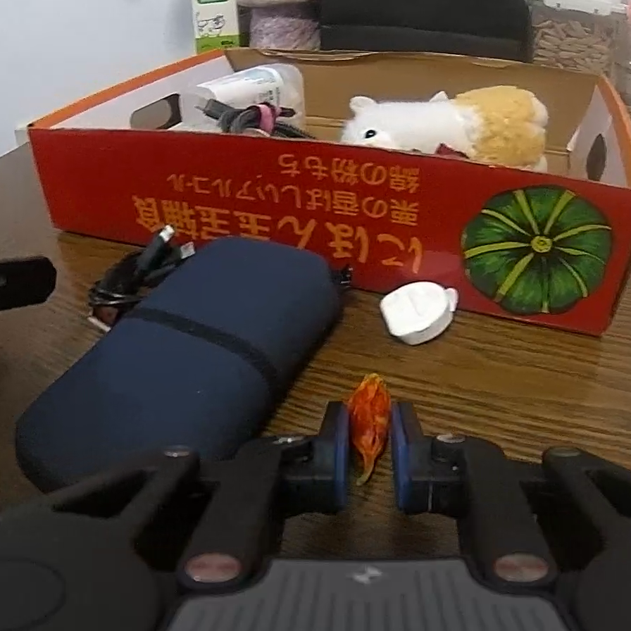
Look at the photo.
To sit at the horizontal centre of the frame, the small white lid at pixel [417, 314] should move left.
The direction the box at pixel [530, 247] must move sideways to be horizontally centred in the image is left.
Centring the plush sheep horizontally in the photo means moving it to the left.
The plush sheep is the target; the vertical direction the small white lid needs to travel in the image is up.
